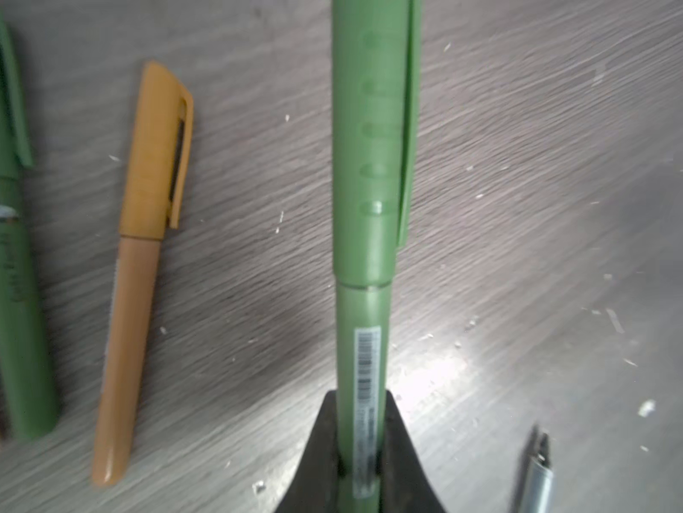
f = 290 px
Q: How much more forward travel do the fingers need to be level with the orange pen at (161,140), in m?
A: Looks like 0.047 m.
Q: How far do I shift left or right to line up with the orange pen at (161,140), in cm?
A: 6.8 cm left, roughly.
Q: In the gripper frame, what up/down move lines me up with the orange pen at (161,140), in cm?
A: Move 7.3 cm up.
